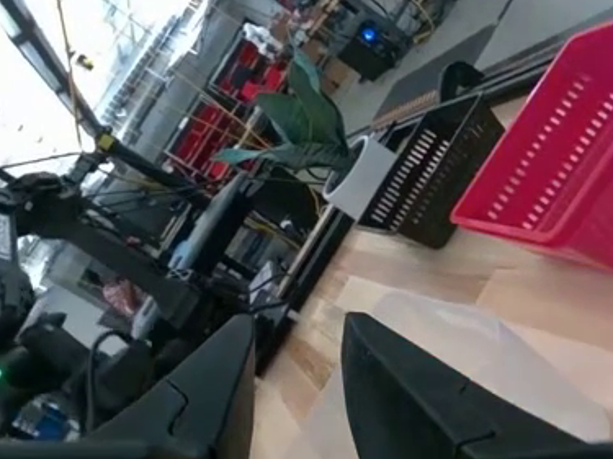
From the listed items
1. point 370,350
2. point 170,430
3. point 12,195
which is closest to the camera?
point 170,430

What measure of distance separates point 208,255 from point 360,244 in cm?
64.4

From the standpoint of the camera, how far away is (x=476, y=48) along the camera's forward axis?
10.839 ft

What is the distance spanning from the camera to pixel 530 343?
1.108 ft

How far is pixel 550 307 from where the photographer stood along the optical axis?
0.34 metres

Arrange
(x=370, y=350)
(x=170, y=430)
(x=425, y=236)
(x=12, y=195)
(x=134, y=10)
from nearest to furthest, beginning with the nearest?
(x=170, y=430) < (x=370, y=350) < (x=425, y=236) < (x=12, y=195) < (x=134, y=10)

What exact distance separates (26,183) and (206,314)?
11.85 inches

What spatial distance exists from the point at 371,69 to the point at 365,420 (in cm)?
411.8

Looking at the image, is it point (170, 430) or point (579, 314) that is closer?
point (170, 430)

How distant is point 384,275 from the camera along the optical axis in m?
0.58

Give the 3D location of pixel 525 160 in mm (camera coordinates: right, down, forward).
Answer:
(150, -47, 387)

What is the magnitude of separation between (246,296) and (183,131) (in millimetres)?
3107

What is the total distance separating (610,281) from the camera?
31.4 cm

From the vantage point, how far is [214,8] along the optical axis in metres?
3.69

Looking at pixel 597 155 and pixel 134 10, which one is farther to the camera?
pixel 134 10

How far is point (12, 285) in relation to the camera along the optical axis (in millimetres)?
494

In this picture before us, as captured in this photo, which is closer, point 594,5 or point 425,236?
point 425,236

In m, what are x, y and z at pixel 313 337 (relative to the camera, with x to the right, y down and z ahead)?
(0.006, 0.135, 0.664)

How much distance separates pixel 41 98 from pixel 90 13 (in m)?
0.88

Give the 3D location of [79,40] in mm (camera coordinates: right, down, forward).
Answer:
(-1565, -1303, 3536)

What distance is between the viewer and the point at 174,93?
145.38 inches

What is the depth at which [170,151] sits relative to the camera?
3.71 m

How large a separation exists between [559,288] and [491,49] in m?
3.21
